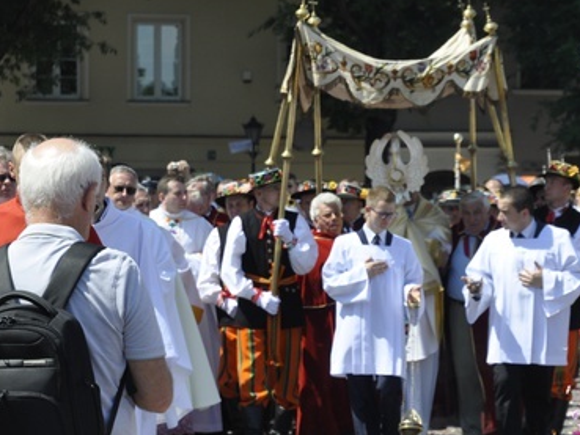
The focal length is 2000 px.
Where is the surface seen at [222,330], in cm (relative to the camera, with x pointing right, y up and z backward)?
(-52, -87, -1537)

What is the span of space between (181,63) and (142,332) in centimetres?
4433

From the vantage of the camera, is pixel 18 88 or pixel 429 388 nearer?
pixel 429 388

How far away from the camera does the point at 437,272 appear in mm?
15753

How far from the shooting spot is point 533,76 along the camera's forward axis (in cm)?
4646

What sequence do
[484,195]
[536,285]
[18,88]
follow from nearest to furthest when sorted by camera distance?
[536,285] → [484,195] → [18,88]

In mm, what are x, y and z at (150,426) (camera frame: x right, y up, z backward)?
(-696, -1040, -9963)

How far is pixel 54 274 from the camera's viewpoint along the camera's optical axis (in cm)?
496

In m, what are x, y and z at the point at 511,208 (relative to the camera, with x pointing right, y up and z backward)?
(1.49, 0.06, -13.41)

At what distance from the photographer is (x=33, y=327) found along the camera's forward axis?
15.8 ft

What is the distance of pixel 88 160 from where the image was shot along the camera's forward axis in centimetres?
512

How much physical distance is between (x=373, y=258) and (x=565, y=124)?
30.0 m

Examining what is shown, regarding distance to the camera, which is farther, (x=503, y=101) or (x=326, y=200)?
(x=503, y=101)

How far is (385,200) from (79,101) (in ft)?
118

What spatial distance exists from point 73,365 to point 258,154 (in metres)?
43.4

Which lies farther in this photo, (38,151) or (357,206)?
(357,206)

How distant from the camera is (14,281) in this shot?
5008 millimetres

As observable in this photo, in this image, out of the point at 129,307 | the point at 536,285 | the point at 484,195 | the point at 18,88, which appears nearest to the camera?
the point at 129,307

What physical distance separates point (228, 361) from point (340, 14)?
2769 centimetres

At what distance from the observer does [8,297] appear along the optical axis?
16.0 ft

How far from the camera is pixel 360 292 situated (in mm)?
13936

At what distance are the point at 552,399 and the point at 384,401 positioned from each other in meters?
1.77

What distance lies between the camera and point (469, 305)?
540 inches
